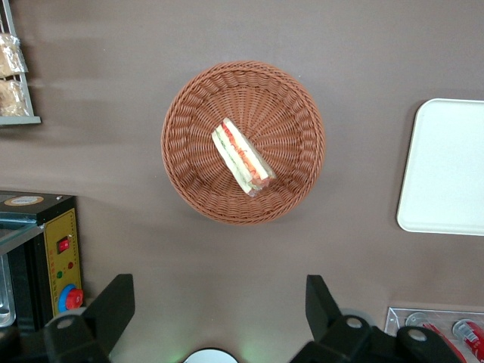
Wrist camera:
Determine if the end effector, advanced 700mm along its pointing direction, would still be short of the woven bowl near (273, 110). nope
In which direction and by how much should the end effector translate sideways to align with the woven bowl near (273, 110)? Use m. right 0.069
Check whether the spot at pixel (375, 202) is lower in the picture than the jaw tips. nope
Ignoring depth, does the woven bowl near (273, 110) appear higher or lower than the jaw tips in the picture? higher
